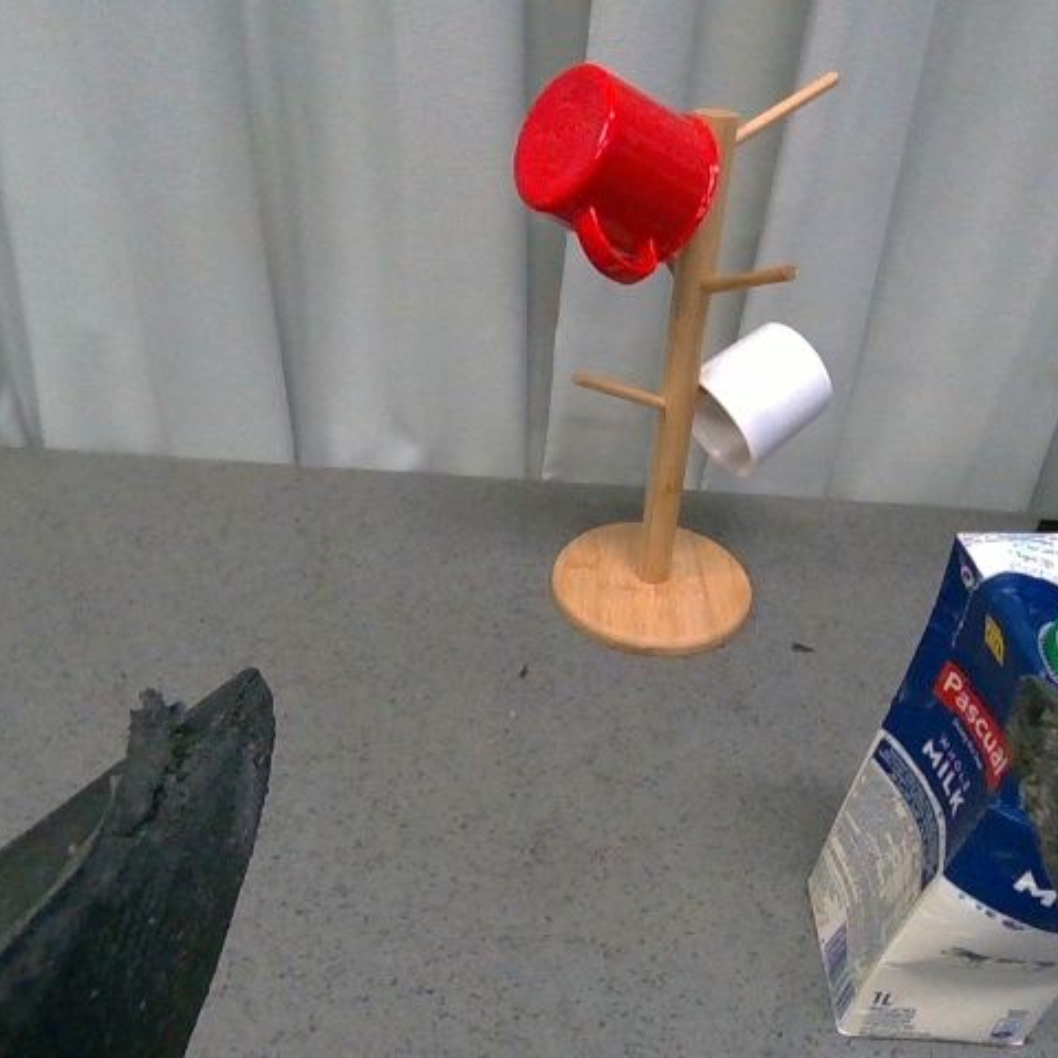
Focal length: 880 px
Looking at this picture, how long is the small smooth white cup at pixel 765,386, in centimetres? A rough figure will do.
9 centimeters
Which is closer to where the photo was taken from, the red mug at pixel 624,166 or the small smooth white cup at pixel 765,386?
The red mug
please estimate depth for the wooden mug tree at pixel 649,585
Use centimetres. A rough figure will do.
57 centimeters
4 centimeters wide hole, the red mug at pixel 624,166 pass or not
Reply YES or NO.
NO
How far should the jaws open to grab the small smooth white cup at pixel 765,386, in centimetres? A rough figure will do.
6 centimeters
